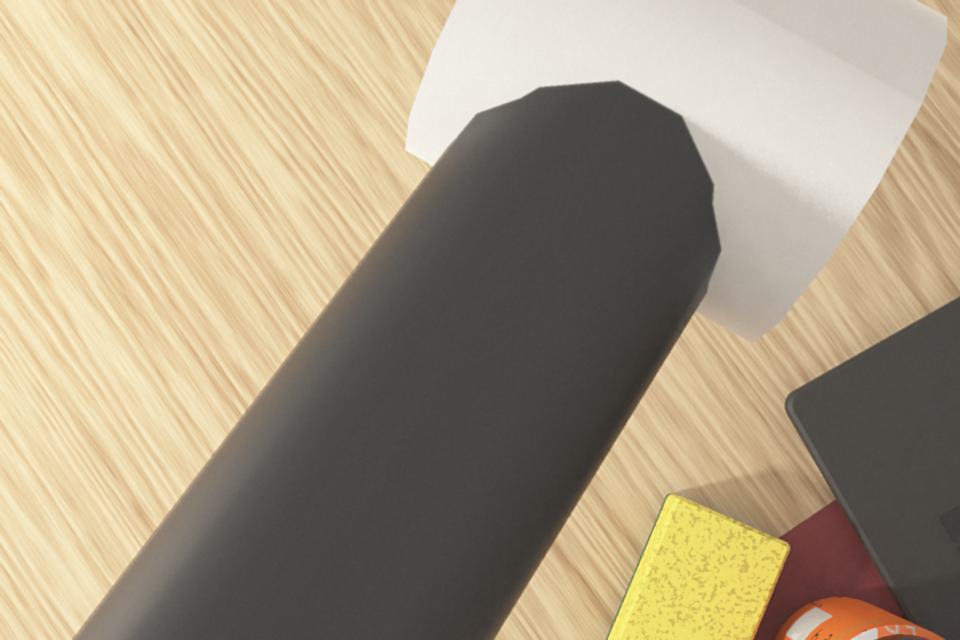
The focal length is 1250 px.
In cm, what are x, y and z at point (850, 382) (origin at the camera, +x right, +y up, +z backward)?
(20.4, -3.4, -68.8)

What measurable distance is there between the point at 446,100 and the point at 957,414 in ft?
1.689

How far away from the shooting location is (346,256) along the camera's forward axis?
2.321 ft

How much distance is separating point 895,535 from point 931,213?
183 mm

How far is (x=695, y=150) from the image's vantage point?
246 millimetres

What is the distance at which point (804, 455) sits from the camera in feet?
2.292

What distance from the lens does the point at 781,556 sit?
2.162 feet

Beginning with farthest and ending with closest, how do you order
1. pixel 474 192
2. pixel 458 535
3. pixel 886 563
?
1. pixel 886 563
2. pixel 474 192
3. pixel 458 535

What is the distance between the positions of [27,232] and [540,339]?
555 millimetres

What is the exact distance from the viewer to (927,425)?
0.686 meters

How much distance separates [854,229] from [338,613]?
568 millimetres

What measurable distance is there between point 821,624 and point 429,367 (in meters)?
0.479

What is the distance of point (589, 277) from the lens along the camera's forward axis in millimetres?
231

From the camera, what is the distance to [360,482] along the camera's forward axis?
21.0 cm

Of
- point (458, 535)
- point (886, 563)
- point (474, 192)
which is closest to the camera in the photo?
point (458, 535)

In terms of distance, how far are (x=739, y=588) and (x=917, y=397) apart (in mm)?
147

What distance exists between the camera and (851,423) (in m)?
0.686

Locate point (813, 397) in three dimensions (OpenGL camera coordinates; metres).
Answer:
(0.184, -0.043, -0.687)

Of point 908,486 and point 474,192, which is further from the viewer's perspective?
point 908,486

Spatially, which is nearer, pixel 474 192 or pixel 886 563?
pixel 474 192

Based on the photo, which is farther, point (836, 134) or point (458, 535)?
point (836, 134)

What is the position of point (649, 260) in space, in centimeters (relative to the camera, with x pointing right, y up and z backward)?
(3.2, 1.1, -23.8)

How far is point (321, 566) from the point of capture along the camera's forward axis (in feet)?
0.669
